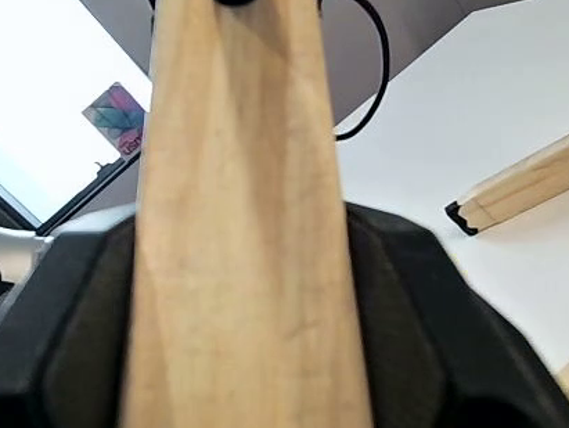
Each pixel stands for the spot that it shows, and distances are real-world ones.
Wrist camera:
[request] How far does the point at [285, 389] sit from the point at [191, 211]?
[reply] 3.6 cm
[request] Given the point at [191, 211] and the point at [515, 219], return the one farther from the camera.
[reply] The point at [515, 219]
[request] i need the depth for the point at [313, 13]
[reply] 9.8 cm
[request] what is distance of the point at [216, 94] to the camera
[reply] 9.0 cm
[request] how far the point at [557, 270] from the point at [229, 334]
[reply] 32.4 cm
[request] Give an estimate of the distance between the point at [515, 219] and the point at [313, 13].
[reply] 35.1 cm
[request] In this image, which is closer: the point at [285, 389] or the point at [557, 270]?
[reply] The point at [285, 389]
